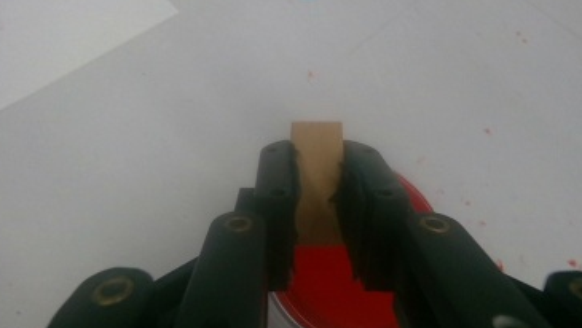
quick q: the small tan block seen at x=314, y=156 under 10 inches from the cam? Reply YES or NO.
YES.
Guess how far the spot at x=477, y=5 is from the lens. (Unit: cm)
Somewhere near 22.7 centimeters.
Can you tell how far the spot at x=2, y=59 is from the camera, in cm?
About 16.6 centimeters from the camera.
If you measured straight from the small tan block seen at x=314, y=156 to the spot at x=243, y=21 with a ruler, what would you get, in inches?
Estimated: 4.9 inches.
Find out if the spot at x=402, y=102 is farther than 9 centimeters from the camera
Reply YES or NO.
YES.
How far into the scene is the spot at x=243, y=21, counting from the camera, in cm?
That's 19.5 centimeters.
